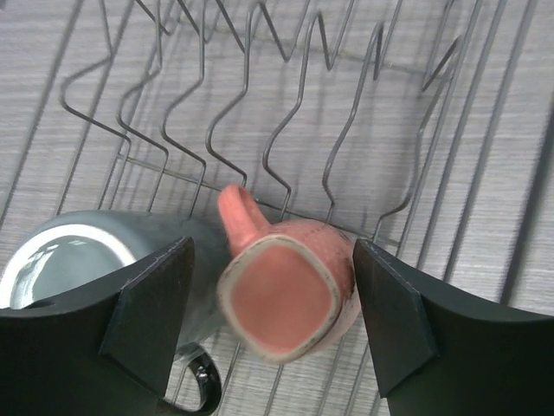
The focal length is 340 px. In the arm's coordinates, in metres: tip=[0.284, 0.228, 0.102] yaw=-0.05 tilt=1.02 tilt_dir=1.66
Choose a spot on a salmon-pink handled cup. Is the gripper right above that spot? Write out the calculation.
Salmon-pink handled cup: pixel (286, 300)
Spot straight below the gripper: (271, 248)
Gap right in the image ≈ 0.010 m
Gap up in the image ≈ -0.020 m
Image right, in the arm's axes = (cos(yaw), sin(yaw)) = (cos(-0.05), sin(-0.05)) = (0.999, -0.050)
Image up, in the arm's axes = (-sin(yaw), cos(yaw)) = (0.050, 0.999)
Move = gap right × image right + gap up × image up = 0.010 × (0.999, -0.050) + (-0.020) × (0.050, 0.999) = (0.009, -0.020) m
New position = tip + move = (0.284, 0.228) + (0.009, -0.020) = (0.293, 0.208) m
Length of the move = √(0.009² + (-0.020)²) = 0.022 m
Lined up (within 0.02 m)? 0.022 ≥ 0.02, so no
